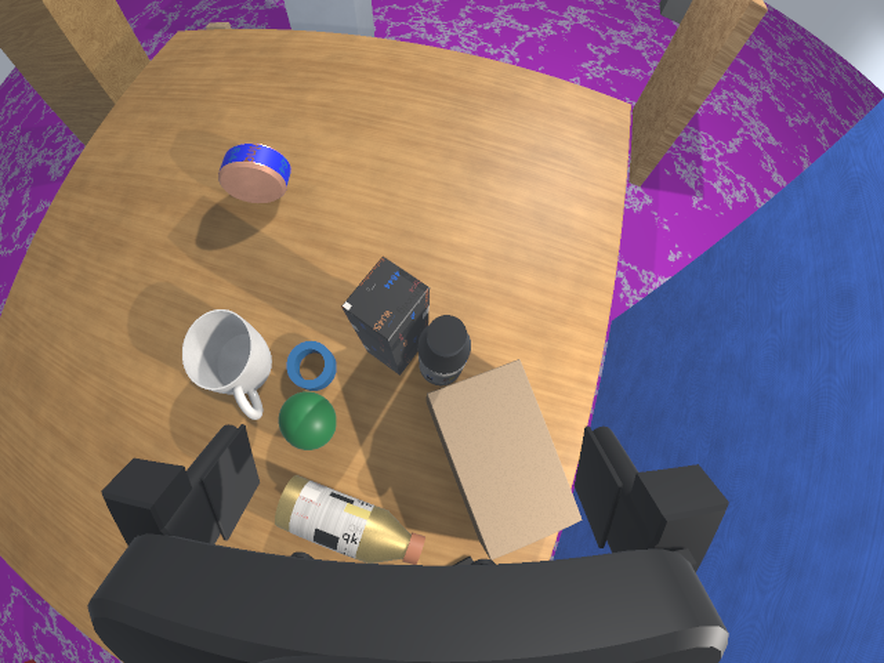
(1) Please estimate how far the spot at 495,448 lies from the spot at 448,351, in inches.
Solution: 3.7
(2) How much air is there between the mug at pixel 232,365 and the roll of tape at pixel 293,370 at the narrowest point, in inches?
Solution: 0.8
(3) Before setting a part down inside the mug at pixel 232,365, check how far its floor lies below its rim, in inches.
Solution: 2.6
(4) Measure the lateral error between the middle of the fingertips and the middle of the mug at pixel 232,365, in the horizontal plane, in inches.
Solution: 8.3
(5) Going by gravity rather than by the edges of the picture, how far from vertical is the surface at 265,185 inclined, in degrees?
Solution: 0
